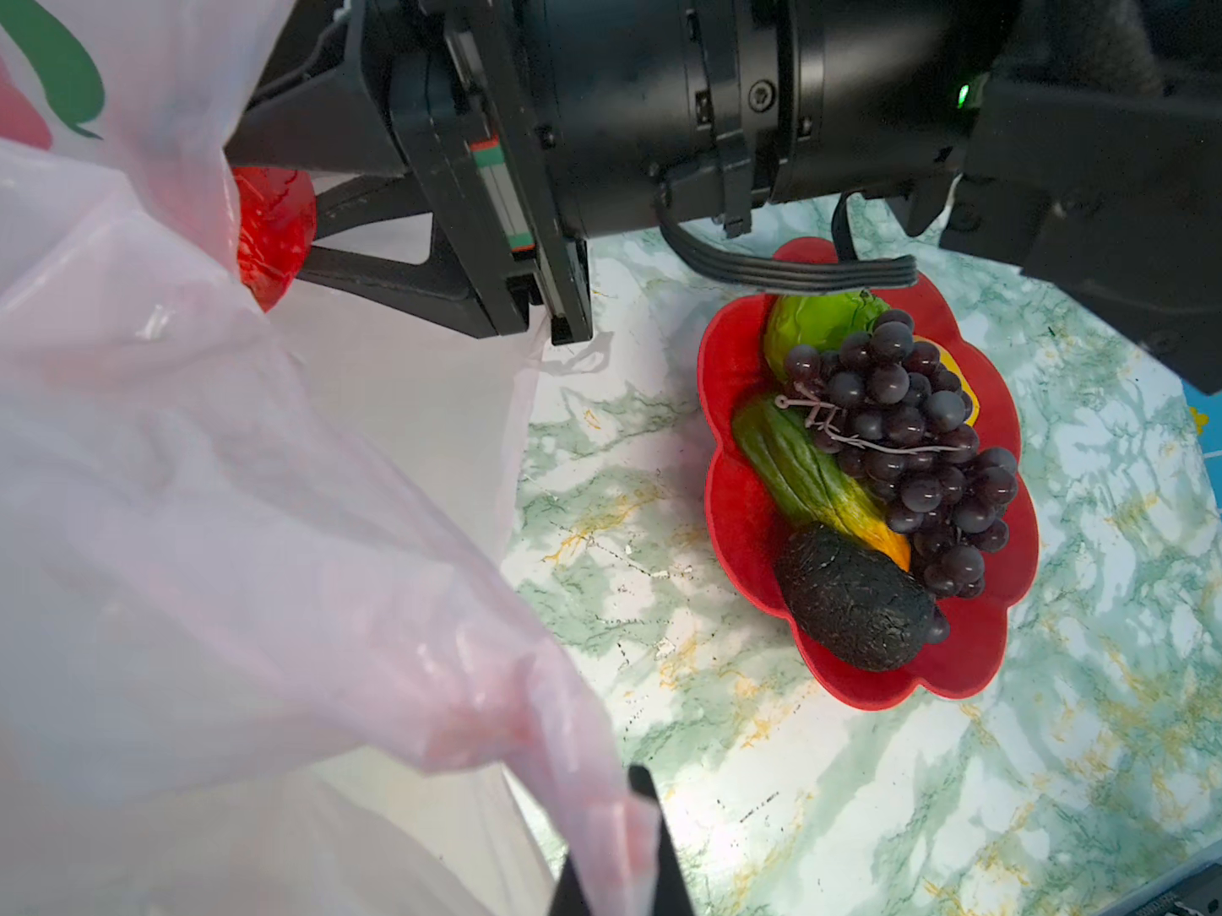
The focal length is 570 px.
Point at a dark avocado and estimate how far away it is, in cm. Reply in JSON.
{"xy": [854, 606], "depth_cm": 27.9}
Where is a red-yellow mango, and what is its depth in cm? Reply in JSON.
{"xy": [269, 233], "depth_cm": 14.2}
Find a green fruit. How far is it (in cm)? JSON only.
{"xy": [813, 321], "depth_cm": 30.6}
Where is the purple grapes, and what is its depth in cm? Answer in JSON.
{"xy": [901, 440], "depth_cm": 27.0}
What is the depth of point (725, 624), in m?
0.315
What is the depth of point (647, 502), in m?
0.311
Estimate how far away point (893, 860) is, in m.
0.327
